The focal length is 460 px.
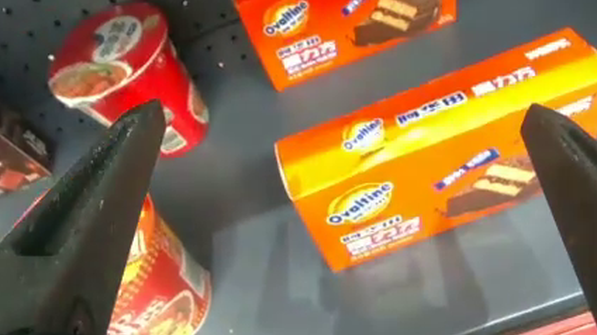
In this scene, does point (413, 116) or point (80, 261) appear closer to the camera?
point (80, 261)

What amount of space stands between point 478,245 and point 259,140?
19.2 cm

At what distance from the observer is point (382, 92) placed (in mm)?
388

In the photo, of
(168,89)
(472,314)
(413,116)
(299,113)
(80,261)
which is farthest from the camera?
(299,113)

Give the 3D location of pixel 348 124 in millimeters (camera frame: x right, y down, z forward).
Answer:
(27, -23, 246)

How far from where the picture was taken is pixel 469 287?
28.6cm

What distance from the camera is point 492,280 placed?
28.5cm

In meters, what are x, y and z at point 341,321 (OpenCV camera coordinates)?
(0.027, 0.097, 0.296)

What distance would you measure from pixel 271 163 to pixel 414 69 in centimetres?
14.6

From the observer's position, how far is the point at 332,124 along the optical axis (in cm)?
25.0

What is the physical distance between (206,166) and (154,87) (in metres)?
0.087

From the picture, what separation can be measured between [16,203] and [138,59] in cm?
22.1

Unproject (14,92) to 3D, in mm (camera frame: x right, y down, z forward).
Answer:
(-253, -67, 413)

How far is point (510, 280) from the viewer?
28.2 centimetres

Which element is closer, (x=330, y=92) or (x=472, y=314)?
(x=472, y=314)

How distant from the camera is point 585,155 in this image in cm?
10.0

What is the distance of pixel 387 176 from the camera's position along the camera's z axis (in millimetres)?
241

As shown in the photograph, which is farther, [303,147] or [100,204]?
[303,147]

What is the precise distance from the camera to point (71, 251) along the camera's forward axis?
0.076 metres

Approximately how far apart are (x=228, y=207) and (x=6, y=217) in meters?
0.226

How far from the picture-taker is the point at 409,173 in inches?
9.61

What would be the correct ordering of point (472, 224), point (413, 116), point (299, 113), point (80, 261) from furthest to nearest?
point (299, 113) → point (472, 224) → point (413, 116) → point (80, 261)

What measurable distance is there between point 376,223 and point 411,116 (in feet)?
0.232
